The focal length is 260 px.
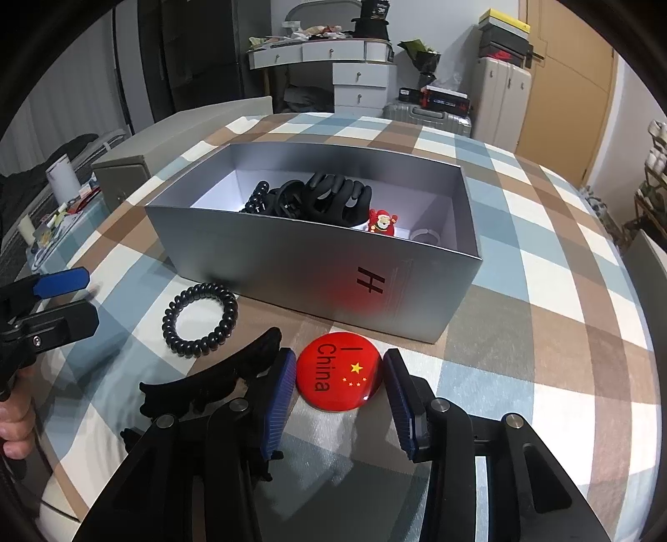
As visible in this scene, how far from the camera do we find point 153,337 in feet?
0.44

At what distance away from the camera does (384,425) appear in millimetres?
107

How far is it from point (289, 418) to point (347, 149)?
0.17 metres

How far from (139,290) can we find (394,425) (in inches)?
7.95

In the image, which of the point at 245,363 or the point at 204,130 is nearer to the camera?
the point at 245,363

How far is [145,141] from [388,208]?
20.53 inches

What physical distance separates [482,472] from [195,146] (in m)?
0.54

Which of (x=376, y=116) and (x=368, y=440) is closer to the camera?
(x=368, y=440)

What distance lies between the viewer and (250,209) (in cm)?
15.9

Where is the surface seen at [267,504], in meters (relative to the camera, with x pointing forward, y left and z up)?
(0.081, 0.033, -0.096)

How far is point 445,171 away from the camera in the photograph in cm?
14.9

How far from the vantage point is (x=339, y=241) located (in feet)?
0.33

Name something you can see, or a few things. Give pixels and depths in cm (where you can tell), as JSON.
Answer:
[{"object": "white desk", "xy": [333, 54]}, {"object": "black coil hair tie", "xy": [200, 319]}, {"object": "grey open box", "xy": [291, 259], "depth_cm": 11.5}, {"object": "white ring", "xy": [425, 237]}]

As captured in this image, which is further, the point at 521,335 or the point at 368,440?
the point at 521,335

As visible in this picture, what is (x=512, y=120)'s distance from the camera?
97.7 cm

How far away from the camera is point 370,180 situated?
0.561 feet

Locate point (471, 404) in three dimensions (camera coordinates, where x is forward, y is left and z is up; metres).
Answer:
(0.111, -0.067, -0.060)

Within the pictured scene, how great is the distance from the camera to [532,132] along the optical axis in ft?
4.20
